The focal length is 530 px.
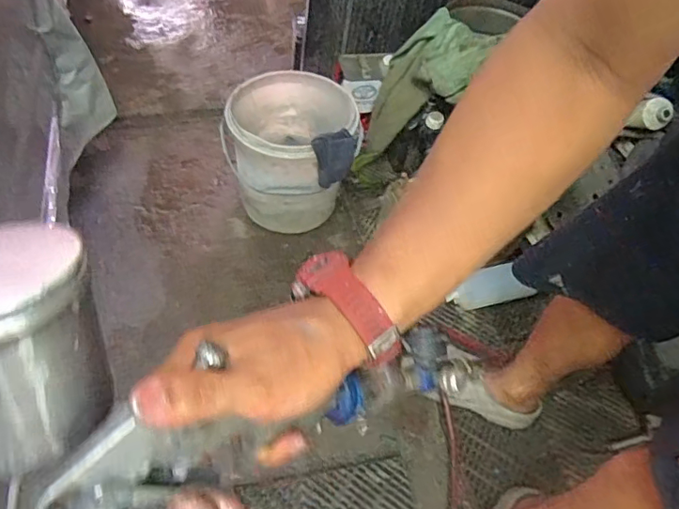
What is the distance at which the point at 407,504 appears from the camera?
39.79 inches

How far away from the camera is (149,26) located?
1.603 m

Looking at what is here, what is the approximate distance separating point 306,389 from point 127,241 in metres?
1.050

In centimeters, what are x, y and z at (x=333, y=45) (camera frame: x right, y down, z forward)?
(-1.7, -55.2, 133.9)

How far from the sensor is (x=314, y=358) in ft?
0.964

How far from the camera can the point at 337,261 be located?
0.337m

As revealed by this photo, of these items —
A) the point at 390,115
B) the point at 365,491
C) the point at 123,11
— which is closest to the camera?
the point at 365,491

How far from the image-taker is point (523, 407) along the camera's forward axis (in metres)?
1.064

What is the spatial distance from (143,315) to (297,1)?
1304mm

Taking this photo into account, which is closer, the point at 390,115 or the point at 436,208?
the point at 436,208

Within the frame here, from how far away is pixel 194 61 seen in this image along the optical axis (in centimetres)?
156.3

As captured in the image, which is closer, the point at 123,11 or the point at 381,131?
the point at 381,131

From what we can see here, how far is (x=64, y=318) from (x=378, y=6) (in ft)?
4.119

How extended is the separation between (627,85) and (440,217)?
13.3 centimetres

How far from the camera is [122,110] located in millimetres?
1397

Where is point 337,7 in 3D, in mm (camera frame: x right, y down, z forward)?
(-6, -615, 1254)

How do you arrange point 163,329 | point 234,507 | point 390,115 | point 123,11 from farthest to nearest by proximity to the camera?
1. point 123,11
2. point 390,115
3. point 163,329
4. point 234,507

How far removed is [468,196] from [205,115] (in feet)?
4.235

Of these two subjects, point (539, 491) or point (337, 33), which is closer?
point (539, 491)

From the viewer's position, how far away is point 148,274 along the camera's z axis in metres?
1.185

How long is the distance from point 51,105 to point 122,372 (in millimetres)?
613

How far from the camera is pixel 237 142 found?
1.082 meters

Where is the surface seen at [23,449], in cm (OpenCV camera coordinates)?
(-14.6, 8.9, 24.9)
